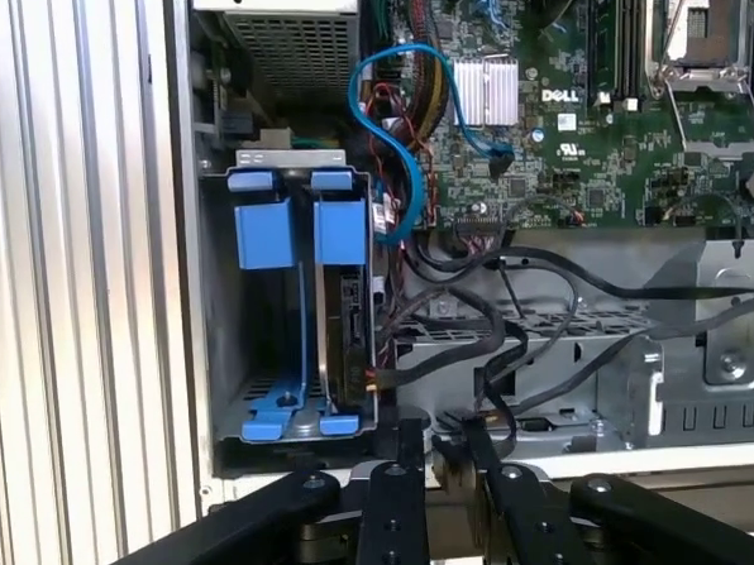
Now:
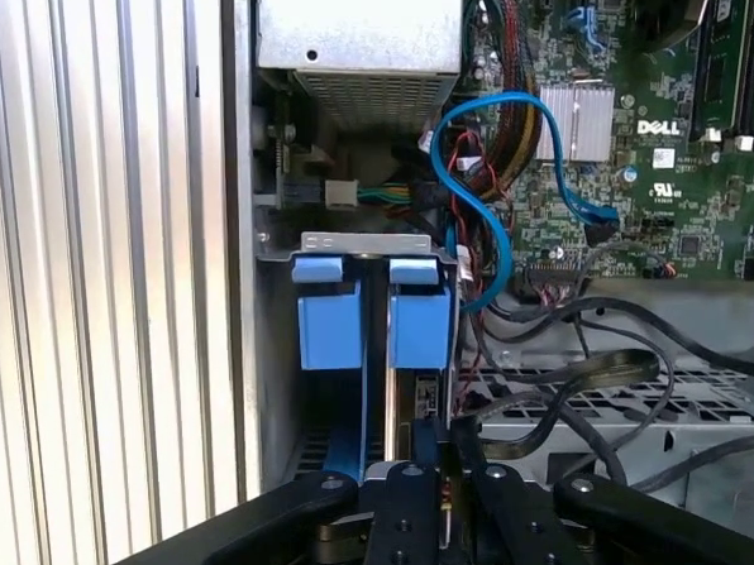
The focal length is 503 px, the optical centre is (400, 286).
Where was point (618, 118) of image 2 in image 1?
[524, 88]
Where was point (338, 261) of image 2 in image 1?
[268, 174]
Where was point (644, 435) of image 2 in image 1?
[555, 347]
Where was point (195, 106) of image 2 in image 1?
[148, 91]
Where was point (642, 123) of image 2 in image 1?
[545, 92]
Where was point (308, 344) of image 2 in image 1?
[245, 247]
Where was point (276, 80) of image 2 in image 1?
[212, 31]
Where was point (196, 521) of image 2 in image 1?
[158, 481]
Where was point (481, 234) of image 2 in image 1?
[401, 176]
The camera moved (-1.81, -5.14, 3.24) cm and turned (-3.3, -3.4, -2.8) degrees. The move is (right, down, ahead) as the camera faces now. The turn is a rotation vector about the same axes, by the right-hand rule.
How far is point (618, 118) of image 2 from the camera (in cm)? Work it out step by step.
In image 1: (524, 88)
Lens distortion: small
With the camera's turn undone = (524, 88) rotated by (3.3, 3.4, 2.8) degrees = (570, 57)
Parallax in y = 57 − 118 = -61 px
Pixels from centre = 57 − 286 = -229 px
Depth = (focal length × move down − pixels from centre × move ahead) / parallax = (503 × (-5.14) − (-229) × 3.24) / (-61) = (-2585.42 − (-741.96)) / (-61) = -1843.46 / (-61) = 30.2 cm
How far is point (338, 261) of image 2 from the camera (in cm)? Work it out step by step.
In image 1: (268, 174)
Lens distortion: small
With the camera's turn undone = (268, 174) rotated by (3.3, 3.4, 2.8) degrees = (304, 139)
Parallax in y = 139 − 261 = -122 px
Pixels from centre = 139 − 286 = -147 px
Depth = (focal length × move down − pixels from centre × move ahead) / parallax = (503 × (-5.14) − (-147) × 3.24) / (-122) = (-2585.42 − (-476.28)) / (-122) = -2109.14 / (-122) = 17.3 cm
